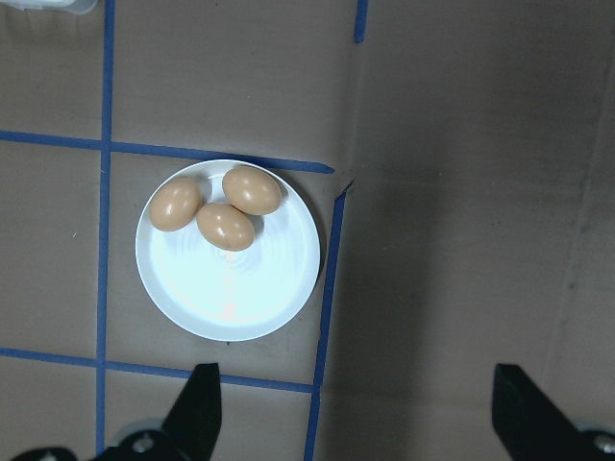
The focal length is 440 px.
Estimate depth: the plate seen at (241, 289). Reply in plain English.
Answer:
Depth: 45.6 cm.
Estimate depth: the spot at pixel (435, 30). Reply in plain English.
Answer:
Depth: 40.9 cm.
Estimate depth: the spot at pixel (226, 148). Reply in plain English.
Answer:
Depth: 43.7 cm.
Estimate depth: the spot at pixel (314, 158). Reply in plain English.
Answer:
Depth: 43.4 cm.
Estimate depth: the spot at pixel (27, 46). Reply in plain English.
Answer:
Depth: 43.0 cm.
